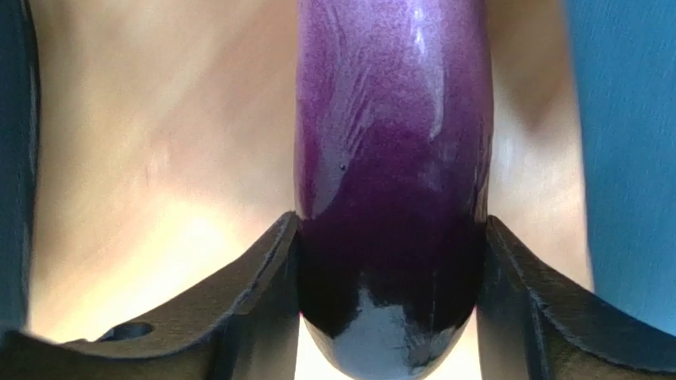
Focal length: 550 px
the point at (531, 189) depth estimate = 15.4 cm
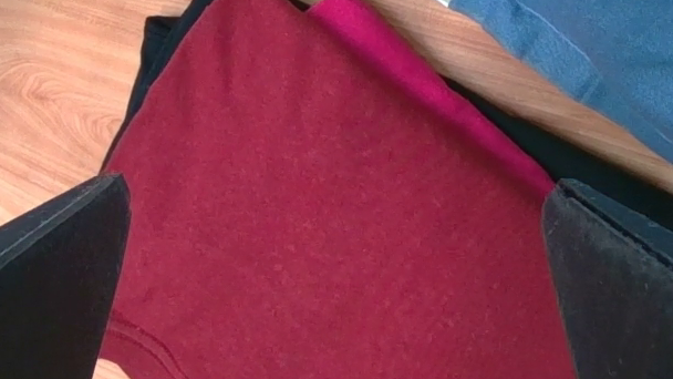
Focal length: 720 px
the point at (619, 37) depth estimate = 23.6 cm
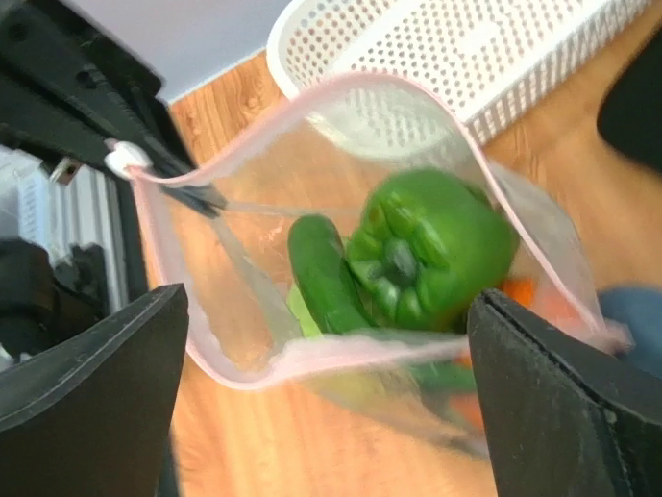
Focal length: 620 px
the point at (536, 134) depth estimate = 53.4 cm
